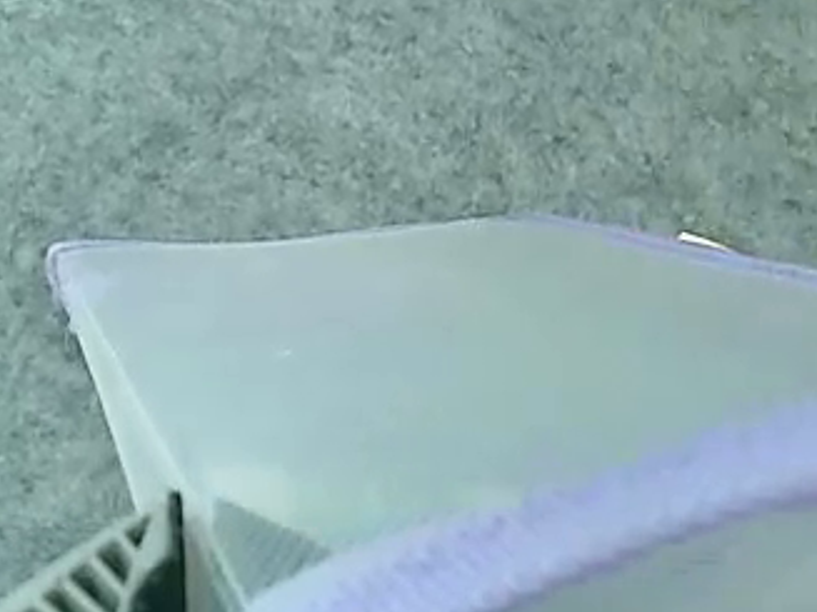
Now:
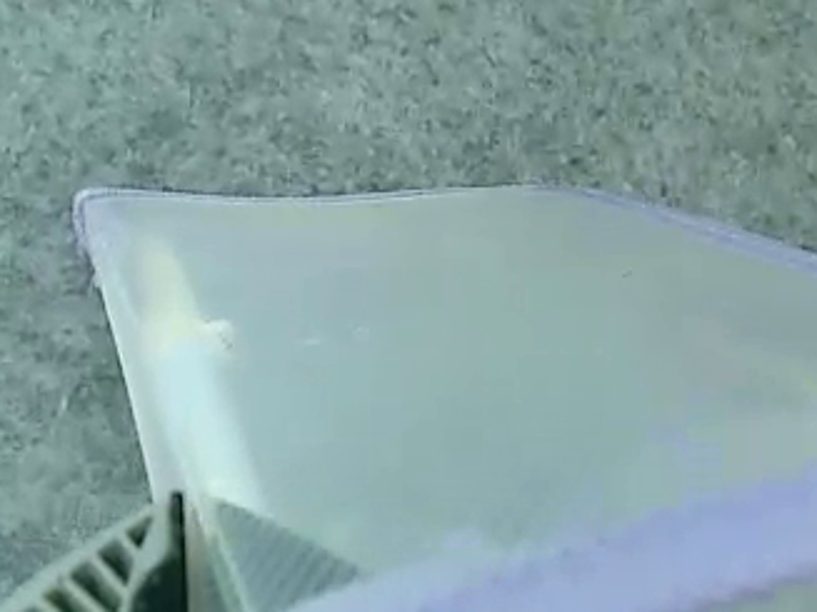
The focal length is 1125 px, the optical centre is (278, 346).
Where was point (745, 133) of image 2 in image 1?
[718, 100]
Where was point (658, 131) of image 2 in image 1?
[634, 105]
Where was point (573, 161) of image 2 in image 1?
[557, 139]
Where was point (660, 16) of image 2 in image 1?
[624, 0]
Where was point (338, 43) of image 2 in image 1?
[322, 48]
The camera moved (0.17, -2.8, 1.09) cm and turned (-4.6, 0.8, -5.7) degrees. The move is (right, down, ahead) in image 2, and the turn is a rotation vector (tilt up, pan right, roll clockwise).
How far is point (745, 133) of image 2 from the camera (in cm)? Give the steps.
Match in image 1: (718, 100)
Lens distortion: small
With the camera's turn undone = (718, 100) rotated by (4.6, -0.8, 5.7) degrees = (735, 51)
Shift in y = 51 - 133 = -82 px
Pixels from centre = 51 - 346 = -295 px
Depth = (focal length * move down - pixels from centre * move ahead) / shift = (1125 * (-2.8) - (-295) * 1.09) / (-82) = (-3150 - (-321.55)) / (-82) = -2828.45 / (-82) = 34.5 cm
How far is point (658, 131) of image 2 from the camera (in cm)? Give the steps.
Match in image 1: (634, 105)
Lens distortion: small
With the camera's turn undone = (634, 105) rotated by (4.6, -0.8, 5.7) degrees = (651, 47)
Shift in y = 47 - 131 = -84 px
Pixels from centre = 47 - 346 = -299 px
Depth = (focal length * move down - pixels from centre * move ahead) / shift = (1125 * (-2.8) - (-299) * 1.09) / (-84) = (-3150 - (-325.91)) / (-84) = -2824.09 / (-84) = 33.6 cm
